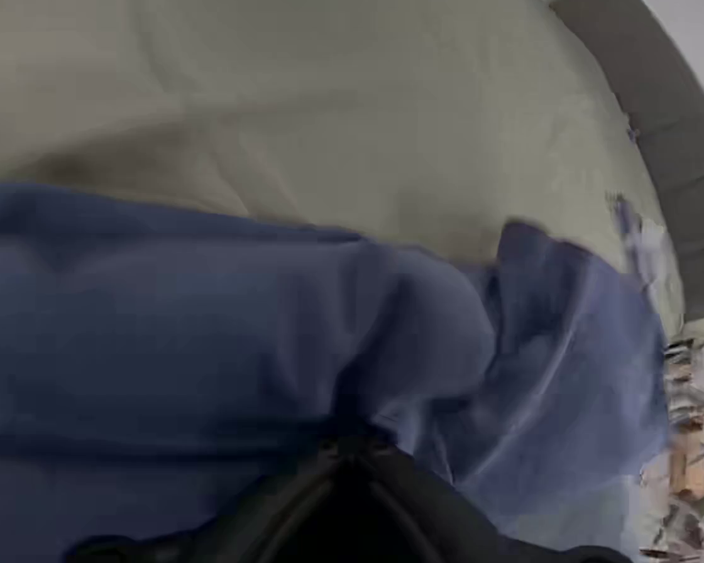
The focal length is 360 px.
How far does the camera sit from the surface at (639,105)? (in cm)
66.2 cm
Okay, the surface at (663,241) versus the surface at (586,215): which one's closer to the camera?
The surface at (586,215)
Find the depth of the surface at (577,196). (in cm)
32.2 cm
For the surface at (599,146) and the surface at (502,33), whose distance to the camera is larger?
The surface at (599,146)
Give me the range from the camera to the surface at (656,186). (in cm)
64.5 cm
